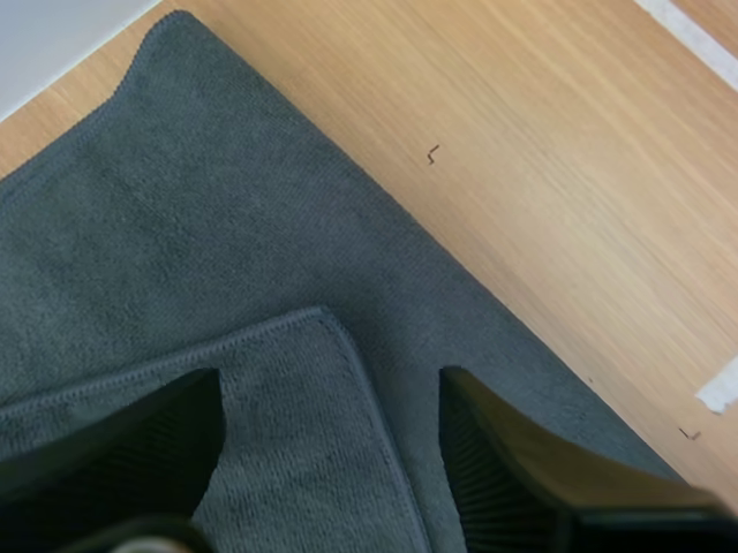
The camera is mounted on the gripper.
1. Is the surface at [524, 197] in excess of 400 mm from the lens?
no
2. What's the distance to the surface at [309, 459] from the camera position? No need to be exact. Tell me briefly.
Relative to the camera, the surface at [309, 459] sits at a depth of 179 mm.
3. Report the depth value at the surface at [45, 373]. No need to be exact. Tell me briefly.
From where the picture was taken, the surface at [45, 373] is about 186 mm away.
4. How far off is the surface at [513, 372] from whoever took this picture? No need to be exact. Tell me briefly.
Along the camera's viewing axis, the surface at [513, 372] is 183 mm out.
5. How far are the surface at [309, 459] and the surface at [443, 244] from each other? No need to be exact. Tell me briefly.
From the surface at [309, 459] to the surface at [443, 244] it is 105 mm.
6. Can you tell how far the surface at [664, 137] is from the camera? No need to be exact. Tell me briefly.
The camera sees the surface at [664, 137] at a depth of 199 mm.
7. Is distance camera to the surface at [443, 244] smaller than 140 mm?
no
